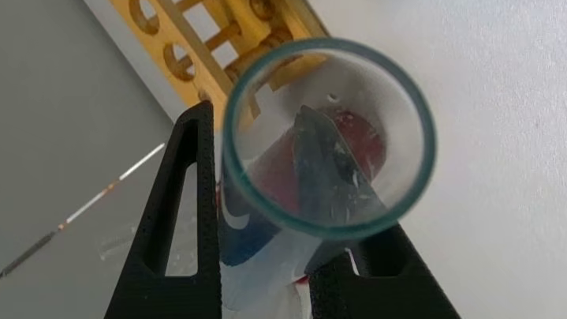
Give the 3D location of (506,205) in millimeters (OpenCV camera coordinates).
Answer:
(125, 26, 312)

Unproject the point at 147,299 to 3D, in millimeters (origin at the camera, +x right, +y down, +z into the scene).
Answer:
(-21, 21, 77)

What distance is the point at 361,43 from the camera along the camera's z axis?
0.304 m

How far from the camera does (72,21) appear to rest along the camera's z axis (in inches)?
17.15

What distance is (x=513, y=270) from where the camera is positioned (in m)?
0.340

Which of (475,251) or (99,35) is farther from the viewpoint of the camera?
(99,35)

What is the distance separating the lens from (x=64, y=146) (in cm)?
41.6

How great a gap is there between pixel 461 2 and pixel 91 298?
0.348 metres

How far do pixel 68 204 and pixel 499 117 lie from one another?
326 mm

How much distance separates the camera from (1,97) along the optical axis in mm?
390

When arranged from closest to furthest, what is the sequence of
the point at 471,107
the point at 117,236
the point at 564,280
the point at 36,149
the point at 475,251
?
the point at 471,107 → the point at 564,280 → the point at 475,251 → the point at 36,149 → the point at 117,236

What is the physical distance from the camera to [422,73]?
288 millimetres

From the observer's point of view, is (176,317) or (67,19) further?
(67,19)

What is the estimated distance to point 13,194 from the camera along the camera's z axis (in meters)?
0.386

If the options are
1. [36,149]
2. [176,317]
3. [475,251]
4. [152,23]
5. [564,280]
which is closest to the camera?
[176,317]

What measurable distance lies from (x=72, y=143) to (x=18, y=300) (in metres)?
0.135

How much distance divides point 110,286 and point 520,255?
307 millimetres

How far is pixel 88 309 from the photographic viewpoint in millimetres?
409

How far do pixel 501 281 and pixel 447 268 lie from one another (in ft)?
0.112

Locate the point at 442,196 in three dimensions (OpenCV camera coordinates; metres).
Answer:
(0.098, 0.022, 0.336)

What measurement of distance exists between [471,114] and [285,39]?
110 millimetres

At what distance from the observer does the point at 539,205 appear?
299 millimetres

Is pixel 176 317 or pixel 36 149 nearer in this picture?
pixel 176 317
